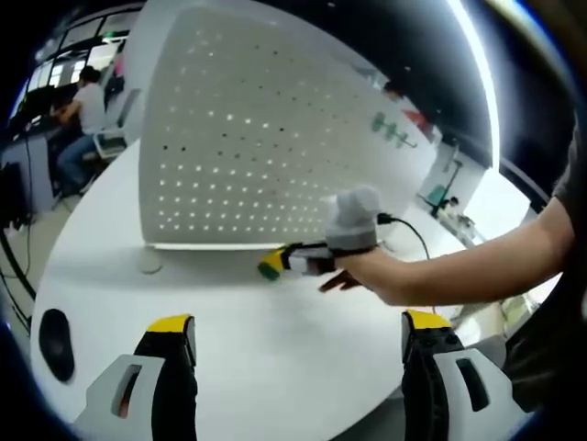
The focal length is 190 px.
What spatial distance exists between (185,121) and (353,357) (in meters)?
0.41

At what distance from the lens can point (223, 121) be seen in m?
0.21

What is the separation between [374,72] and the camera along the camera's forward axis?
6.832ft

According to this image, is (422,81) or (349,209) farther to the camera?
(422,81)

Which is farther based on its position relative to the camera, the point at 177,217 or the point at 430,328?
the point at 177,217

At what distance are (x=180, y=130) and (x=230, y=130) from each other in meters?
0.07

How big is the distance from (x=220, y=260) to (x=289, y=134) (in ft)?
0.79

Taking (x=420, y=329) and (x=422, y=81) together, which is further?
(x=422, y=81)

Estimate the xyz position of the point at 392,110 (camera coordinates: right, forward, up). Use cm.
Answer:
(19.5, 31.1, 23.1)

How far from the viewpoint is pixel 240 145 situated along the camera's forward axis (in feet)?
0.81

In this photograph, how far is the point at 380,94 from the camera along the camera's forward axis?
0.907ft

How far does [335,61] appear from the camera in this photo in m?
0.21

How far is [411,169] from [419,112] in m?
4.37

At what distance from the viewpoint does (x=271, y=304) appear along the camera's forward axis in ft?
0.96

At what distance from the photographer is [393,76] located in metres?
2.43

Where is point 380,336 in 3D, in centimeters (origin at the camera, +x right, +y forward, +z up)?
(15.9, 30.0, -21.1)

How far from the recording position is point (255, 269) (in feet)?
1.12

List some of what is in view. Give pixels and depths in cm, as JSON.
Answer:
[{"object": "plate", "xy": [248, 138], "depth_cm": 24.4}]
